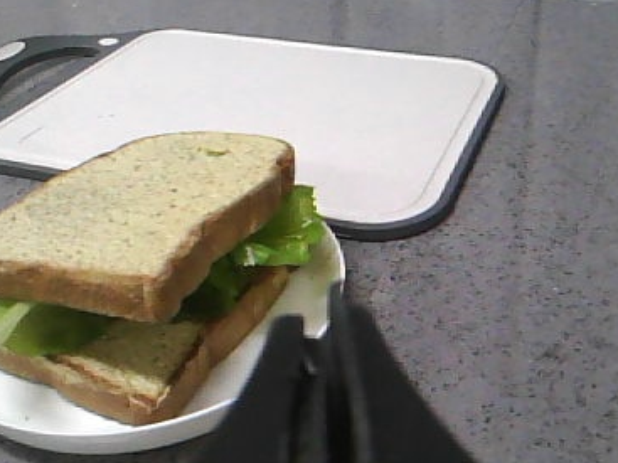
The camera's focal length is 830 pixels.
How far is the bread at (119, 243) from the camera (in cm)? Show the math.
Actual span ~ 13.4 cm
Endpoints: (2, 297), (293, 165)
Apparent span = sqrt((293 - 2)**2 + (297 - 165)**2) = 320 px
Depth = focal length * actual span / apparent span = 830 * 13.4 / 320 = 34.8 cm
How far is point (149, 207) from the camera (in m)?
0.341
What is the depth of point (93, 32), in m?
0.735
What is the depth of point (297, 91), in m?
0.586
